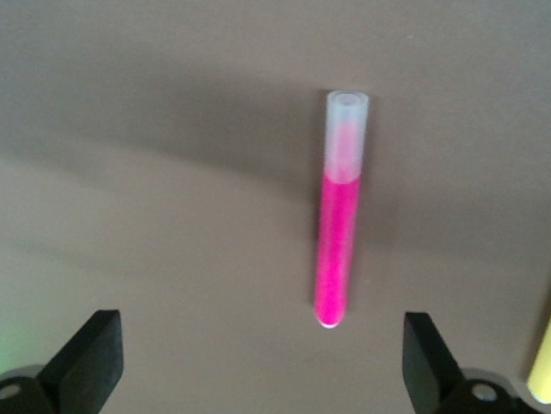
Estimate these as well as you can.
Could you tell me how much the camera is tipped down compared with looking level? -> Approximately 49°
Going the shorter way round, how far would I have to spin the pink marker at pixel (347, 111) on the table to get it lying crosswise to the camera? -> Approximately 89°
